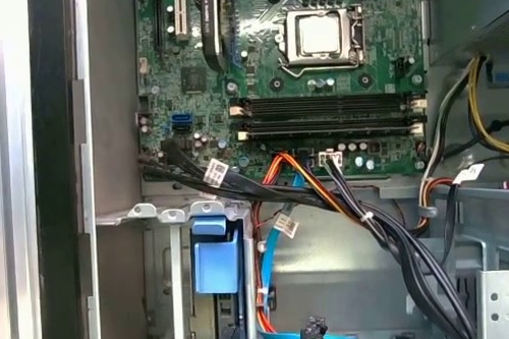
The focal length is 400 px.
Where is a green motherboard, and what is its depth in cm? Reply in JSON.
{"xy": [280, 43], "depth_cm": 34.3}
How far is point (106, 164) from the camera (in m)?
0.26
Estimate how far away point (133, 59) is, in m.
0.35
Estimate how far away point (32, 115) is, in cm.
19.3
